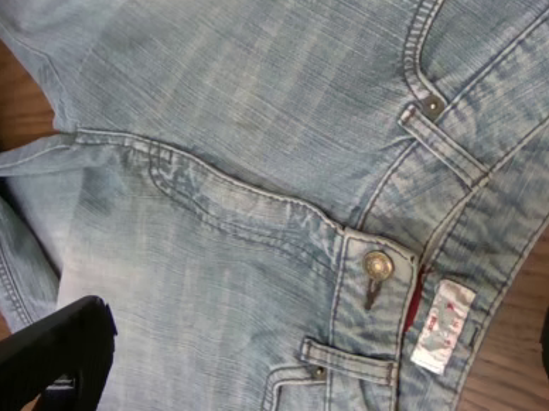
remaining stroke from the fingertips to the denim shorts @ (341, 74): 188 mm
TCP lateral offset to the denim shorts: right 7 mm
